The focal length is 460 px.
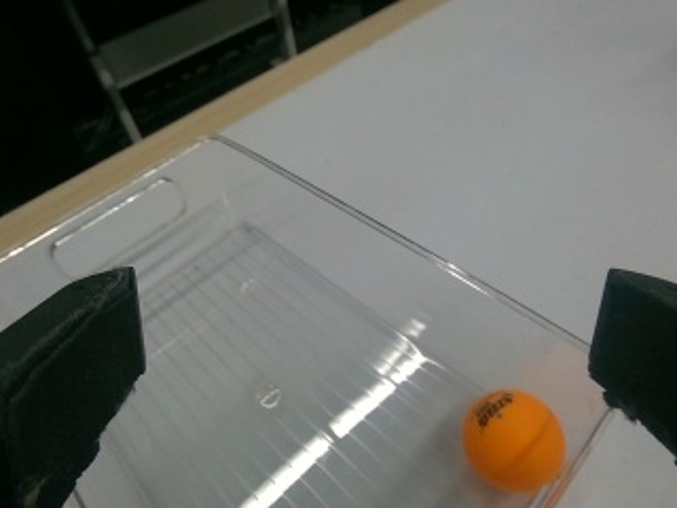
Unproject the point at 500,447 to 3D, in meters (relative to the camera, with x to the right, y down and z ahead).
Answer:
(0.063, 0.076, 0.180)

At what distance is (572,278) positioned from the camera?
282 millimetres

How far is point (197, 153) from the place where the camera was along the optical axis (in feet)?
1.386

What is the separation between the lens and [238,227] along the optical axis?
34.7 cm

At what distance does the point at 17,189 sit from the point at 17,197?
0.101 ft

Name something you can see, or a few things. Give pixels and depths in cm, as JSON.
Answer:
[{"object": "ball", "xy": [513, 439], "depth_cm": 17.9}]

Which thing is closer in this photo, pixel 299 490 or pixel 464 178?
pixel 299 490

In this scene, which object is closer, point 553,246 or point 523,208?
point 553,246

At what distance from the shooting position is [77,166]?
132.6cm

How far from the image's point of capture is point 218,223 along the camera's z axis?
35.4 cm

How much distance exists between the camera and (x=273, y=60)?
2074mm

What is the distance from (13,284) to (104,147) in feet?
5.142

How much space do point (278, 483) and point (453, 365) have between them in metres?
0.110

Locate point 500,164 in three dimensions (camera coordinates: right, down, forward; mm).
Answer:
(126, -70, 361)

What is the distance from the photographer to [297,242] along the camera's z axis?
0.330 m

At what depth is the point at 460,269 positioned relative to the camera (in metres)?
0.294

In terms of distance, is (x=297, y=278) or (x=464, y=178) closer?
(x=297, y=278)

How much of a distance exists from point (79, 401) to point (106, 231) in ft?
1.108
